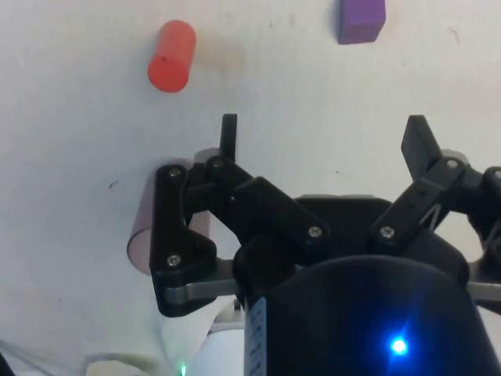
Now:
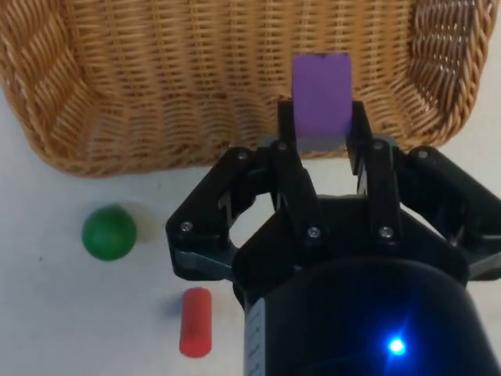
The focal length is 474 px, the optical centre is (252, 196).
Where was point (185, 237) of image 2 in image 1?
moved
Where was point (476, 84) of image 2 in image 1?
out of view
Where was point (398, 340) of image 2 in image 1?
moved
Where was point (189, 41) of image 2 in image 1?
out of view
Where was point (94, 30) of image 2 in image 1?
out of view
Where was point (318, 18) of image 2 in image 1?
out of view
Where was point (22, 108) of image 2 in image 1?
out of view
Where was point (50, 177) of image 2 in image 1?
out of view
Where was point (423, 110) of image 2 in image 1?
out of view
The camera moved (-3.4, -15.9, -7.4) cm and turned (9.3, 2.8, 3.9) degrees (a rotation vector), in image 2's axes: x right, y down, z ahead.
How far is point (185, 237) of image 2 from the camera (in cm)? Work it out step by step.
In image 1: it moved, so can't triangulate
Depth ~ 15.6 cm
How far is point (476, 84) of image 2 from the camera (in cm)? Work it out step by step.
In image 1: out of view, so can't triangulate
Depth ~ 31.7 cm
